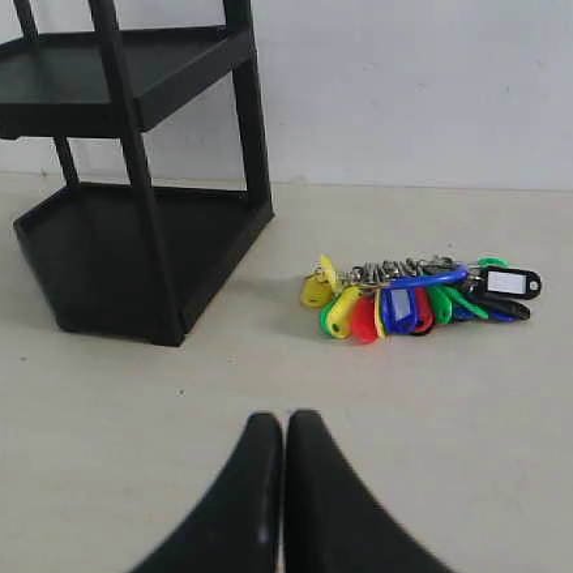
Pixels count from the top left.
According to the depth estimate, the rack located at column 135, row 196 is forty-two centimetres from the camera.
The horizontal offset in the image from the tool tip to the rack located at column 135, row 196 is nine centimetres to the left.
